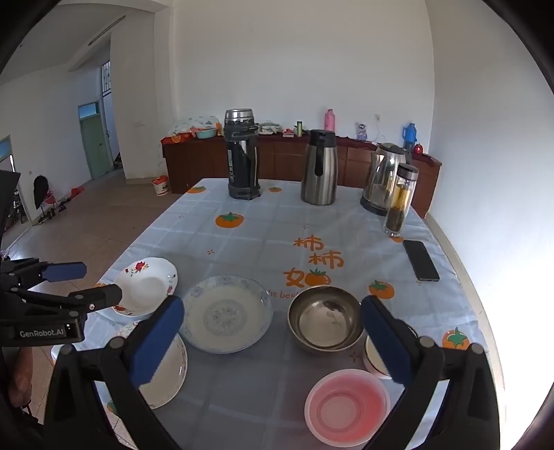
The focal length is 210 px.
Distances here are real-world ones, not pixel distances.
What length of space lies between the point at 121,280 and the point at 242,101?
9.091 ft

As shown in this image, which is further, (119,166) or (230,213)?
(119,166)

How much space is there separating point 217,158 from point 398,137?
234.8 centimetres

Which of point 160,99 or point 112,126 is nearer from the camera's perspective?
point 160,99

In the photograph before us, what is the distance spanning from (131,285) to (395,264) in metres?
0.658

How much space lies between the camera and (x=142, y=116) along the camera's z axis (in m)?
2.700

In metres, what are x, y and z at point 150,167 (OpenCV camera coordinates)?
(-2.200, -1.272, 3.259)

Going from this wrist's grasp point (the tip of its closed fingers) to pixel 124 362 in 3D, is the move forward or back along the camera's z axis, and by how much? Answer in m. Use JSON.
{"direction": "back", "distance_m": 0.070}

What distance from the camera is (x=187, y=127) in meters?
2.410

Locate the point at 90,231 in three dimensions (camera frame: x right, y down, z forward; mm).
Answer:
(-2541, -83, 2188)

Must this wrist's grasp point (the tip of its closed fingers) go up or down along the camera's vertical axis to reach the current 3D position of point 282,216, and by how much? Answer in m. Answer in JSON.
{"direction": "up", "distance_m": 0.103}

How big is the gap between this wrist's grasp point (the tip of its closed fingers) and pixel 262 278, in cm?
33.0

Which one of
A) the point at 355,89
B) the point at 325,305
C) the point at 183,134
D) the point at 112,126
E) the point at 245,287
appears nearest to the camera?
the point at 325,305

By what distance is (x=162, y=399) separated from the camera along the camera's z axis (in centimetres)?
21.7

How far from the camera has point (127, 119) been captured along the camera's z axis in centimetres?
277.9

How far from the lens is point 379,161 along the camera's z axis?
2.032ft

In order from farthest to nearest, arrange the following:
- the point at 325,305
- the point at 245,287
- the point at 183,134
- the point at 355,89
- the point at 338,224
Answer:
1. the point at 183,134
2. the point at 355,89
3. the point at 338,224
4. the point at 245,287
5. the point at 325,305

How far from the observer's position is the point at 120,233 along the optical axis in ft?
6.997

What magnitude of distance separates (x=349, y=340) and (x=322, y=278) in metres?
0.181

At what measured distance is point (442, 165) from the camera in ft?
5.936

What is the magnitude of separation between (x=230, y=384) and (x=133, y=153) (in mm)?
4265

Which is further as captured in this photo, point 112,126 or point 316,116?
point 112,126

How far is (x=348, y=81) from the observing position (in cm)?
195.4

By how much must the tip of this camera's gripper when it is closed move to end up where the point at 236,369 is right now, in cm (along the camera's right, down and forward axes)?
(-5.7, 17.5, 15.9)

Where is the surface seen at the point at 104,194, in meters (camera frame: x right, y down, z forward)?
(-3.413, -0.877, 3.279)

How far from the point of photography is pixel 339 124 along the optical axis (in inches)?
90.71

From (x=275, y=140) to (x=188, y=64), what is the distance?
6.295 ft
